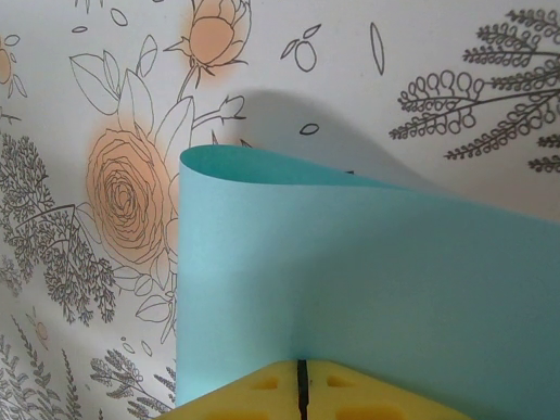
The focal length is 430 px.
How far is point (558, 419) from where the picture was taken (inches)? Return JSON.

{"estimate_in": 2.5}

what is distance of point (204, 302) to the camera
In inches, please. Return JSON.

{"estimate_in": 3.9}

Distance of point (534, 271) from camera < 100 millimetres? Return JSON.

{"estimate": true}

